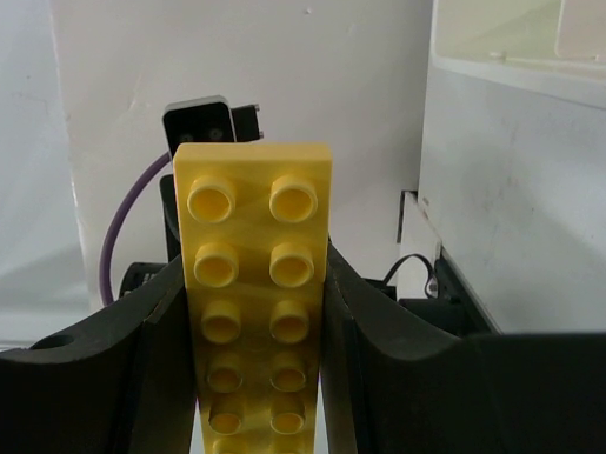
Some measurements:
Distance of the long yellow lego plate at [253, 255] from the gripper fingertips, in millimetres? 43
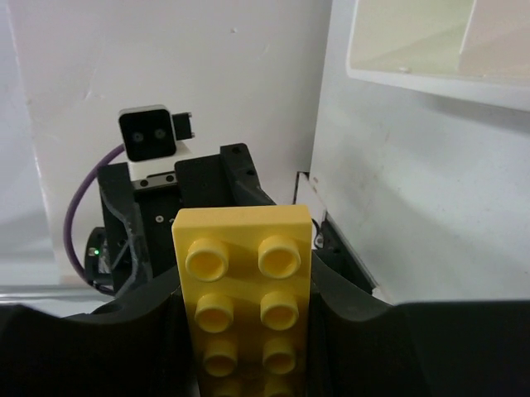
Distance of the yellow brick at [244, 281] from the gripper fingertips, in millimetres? 70
